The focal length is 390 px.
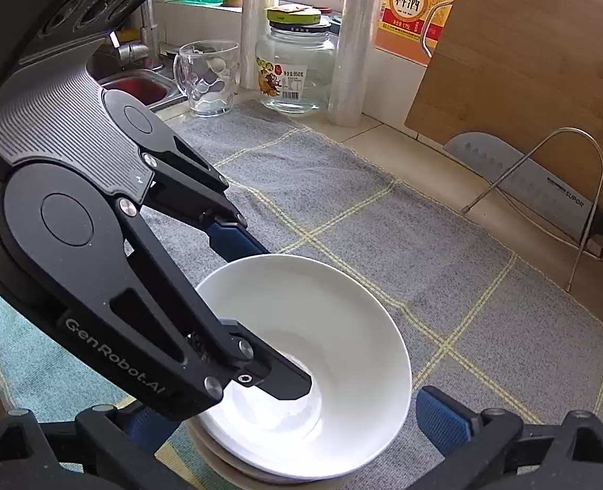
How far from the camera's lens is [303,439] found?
167 mm

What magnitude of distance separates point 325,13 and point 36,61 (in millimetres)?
623

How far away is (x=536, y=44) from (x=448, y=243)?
0.792 feet

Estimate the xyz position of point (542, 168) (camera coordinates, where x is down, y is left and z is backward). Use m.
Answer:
(-0.086, -0.243, -0.340)

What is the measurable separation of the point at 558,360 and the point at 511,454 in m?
0.276

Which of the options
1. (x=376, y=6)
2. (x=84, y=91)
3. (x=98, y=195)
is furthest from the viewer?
(x=376, y=6)

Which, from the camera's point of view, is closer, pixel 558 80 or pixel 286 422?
pixel 286 422

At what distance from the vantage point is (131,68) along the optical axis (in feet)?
2.187

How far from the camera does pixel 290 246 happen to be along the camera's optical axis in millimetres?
345

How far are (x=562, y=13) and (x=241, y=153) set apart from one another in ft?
1.305

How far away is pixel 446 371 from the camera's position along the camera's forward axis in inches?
10.57

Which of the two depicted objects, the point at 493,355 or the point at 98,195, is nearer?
the point at 98,195

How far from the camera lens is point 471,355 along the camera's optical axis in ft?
0.920

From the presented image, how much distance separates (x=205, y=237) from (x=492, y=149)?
0.991 ft

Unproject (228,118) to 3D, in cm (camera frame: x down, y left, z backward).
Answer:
(-17.3, 9.7, -50.9)

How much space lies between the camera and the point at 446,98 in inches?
15.43

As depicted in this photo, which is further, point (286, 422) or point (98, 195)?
point (286, 422)

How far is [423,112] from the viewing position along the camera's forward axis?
0.412 metres

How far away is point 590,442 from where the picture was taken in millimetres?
63

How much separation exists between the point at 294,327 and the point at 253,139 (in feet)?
1.072

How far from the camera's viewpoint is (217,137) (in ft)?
1.553

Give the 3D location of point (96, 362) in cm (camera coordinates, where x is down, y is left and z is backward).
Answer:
(2.7, 5.0, -8.3)

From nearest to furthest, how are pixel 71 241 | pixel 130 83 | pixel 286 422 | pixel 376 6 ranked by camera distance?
pixel 71 241 → pixel 286 422 → pixel 376 6 → pixel 130 83
